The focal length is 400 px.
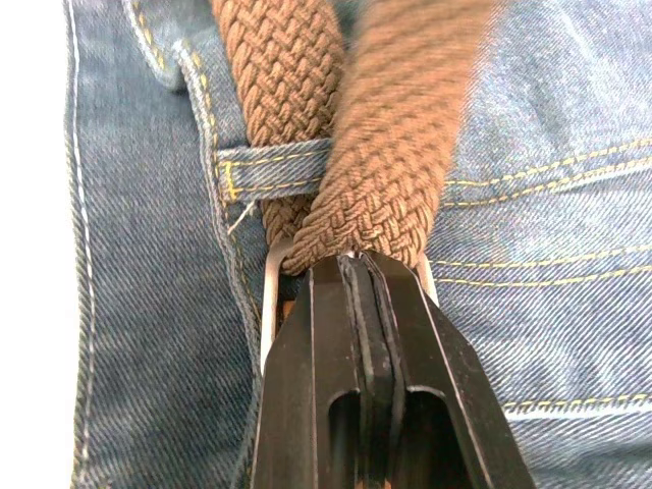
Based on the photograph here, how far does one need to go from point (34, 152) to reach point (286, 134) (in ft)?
0.241

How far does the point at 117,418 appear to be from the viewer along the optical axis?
86 millimetres

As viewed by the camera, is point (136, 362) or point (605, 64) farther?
point (605, 64)

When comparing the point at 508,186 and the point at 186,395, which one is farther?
the point at 508,186

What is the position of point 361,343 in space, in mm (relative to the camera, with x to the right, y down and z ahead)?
(6, 16, 62)

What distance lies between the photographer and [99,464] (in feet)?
0.268

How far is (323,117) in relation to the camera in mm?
97

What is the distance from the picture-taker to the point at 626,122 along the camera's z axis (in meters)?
0.134

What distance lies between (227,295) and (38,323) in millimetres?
49

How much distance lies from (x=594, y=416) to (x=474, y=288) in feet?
0.136

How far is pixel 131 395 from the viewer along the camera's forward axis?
8.8cm

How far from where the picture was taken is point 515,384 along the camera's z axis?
9.8cm

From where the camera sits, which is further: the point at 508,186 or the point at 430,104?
the point at 508,186

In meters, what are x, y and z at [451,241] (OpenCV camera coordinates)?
(0.035, 0.000, 0.109)

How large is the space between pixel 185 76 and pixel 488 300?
9.9 centimetres

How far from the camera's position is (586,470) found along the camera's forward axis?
0.097 meters

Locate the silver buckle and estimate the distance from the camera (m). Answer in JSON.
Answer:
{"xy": [273, 295], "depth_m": 0.090}

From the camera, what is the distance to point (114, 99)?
0.362ft
